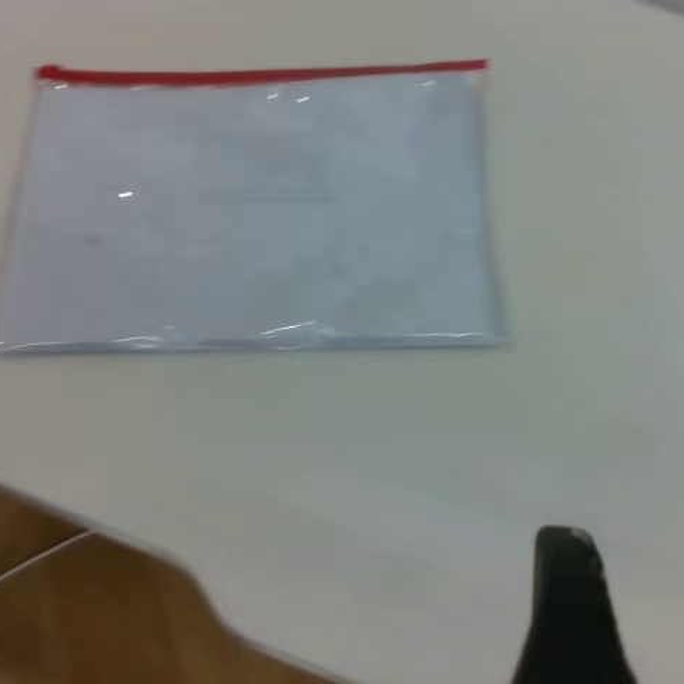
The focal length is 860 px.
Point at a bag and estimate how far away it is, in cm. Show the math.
Pixel: (255, 200)
Opposite edges: (11, 211), (485, 202)
Apparent span = √((485 − 11)² + (211 − 202)²) = 474 px
True span ≈ 31.8 cm
Distance = focal length × true span ÷ apparent span = 860 × 31.8 ÷ 474 = 57.7 cm
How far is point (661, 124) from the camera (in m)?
0.667
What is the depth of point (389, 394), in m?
0.535
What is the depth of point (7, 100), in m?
0.620
